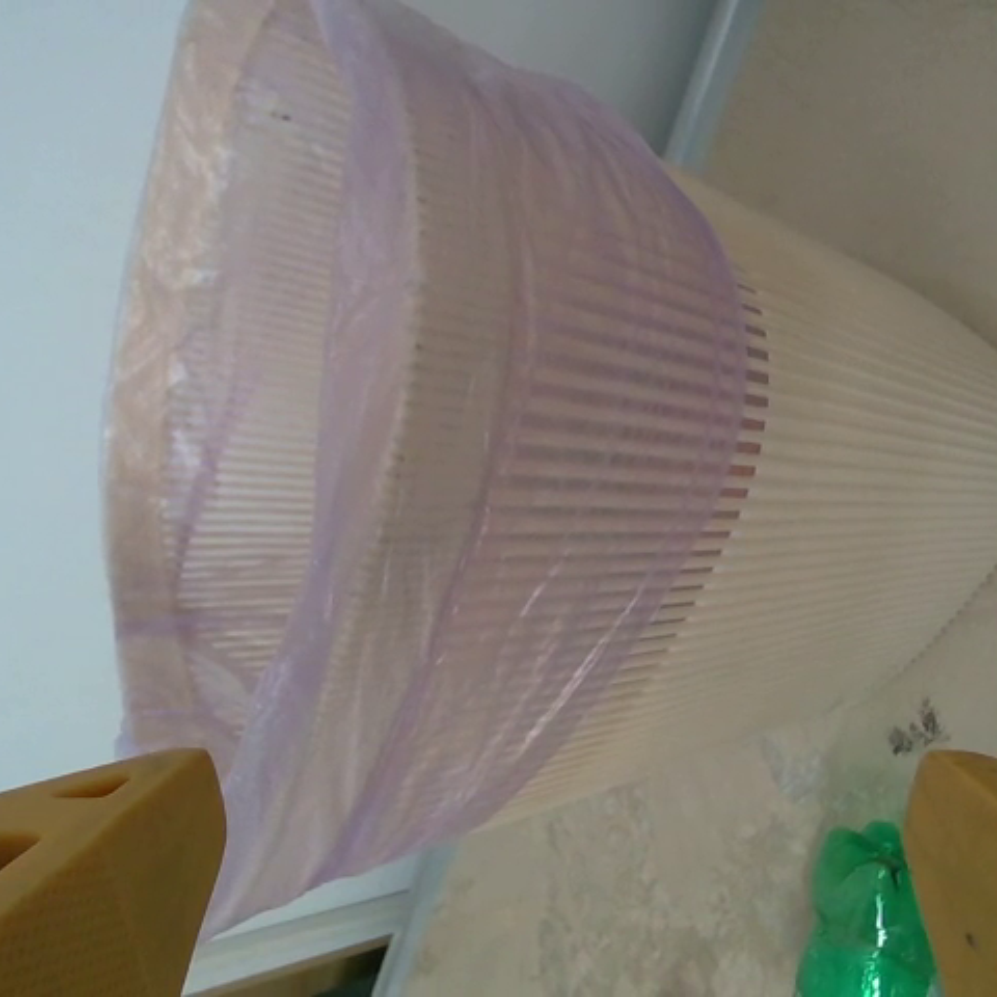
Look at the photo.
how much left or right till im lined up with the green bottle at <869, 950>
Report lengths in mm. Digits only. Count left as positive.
-123
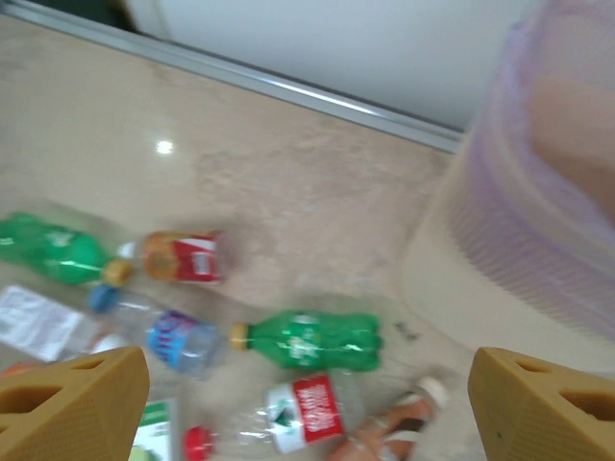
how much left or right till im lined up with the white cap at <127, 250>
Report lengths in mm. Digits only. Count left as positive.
+215
